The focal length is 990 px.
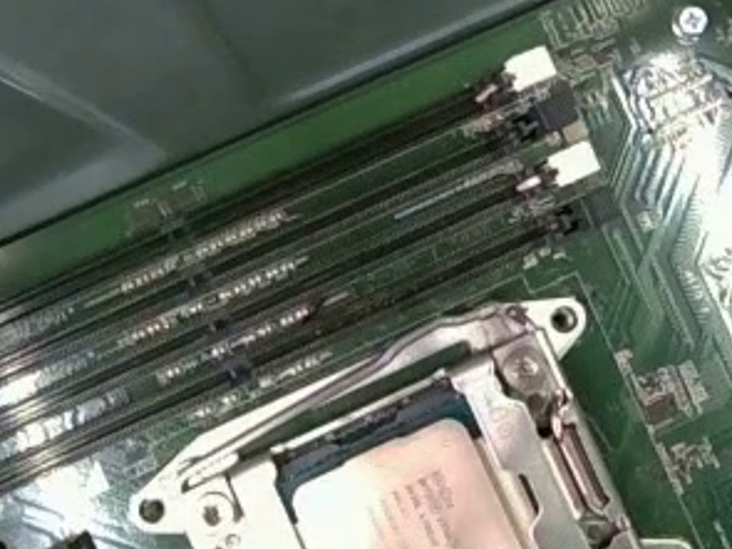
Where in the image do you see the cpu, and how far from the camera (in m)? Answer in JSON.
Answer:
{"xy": [393, 510], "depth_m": 0.200}

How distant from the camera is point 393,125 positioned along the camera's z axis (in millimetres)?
205

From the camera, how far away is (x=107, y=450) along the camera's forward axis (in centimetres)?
20.8

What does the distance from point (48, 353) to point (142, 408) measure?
0.022 meters

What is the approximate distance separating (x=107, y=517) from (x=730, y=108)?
0.157 metres

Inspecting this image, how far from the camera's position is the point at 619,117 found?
20.8 cm

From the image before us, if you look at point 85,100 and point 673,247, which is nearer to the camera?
point 85,100

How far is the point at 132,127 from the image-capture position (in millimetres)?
168

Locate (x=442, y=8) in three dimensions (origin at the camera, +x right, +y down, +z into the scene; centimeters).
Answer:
(1.4, -4.9, 18.0)

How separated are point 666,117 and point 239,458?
0.378ft

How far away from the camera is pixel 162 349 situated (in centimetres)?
20.6

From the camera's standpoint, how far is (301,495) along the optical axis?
0.658 ft

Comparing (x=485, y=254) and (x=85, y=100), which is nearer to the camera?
(x=85, y=100)

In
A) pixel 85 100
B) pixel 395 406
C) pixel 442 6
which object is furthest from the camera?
pixel 395 406

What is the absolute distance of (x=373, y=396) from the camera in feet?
0.674

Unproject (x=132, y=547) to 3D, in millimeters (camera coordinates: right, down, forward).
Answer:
(-48, 56, 208)

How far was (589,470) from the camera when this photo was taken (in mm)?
201
